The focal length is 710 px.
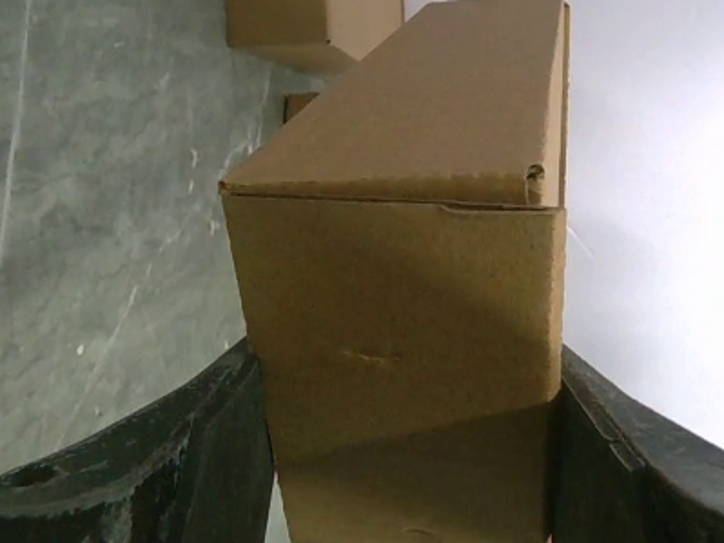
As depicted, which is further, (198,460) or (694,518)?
(198,460)

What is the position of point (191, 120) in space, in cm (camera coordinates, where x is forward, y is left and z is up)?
(37.2, 8.7, 7.8)

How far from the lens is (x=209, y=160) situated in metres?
0.394

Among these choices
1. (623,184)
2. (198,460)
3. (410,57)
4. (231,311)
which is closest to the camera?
(198,460)

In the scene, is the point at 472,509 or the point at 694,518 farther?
the point at 472,509

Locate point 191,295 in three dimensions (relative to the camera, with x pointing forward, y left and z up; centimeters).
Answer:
(37.1, 8.6, -1.2)

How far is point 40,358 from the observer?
25.8 cm

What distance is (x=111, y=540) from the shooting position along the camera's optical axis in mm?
69

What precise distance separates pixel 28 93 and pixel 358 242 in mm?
194

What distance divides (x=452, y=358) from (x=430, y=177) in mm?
30

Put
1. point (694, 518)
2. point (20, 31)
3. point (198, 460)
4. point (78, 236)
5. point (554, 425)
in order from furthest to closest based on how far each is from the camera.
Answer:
point (78, 236) > point (20, 31) > point (554, 425) > point (198, 460) > point (694, 518)

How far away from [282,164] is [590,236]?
0.590 m

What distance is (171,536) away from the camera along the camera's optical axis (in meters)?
0.086

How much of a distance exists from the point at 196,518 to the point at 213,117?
0.334 meters

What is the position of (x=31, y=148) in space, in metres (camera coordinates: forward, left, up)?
(0.255, 0.114, 0.043)

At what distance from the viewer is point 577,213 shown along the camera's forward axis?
25.79 inches

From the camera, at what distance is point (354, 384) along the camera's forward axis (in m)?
0.121

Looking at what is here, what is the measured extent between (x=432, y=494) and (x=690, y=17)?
0.608 meters

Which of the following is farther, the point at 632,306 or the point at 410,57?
the point at 632,306

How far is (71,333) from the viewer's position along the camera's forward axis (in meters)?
0.275

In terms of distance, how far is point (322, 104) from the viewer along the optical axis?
0.464ft

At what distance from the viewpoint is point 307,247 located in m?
0.110

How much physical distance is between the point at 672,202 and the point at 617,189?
0.051m
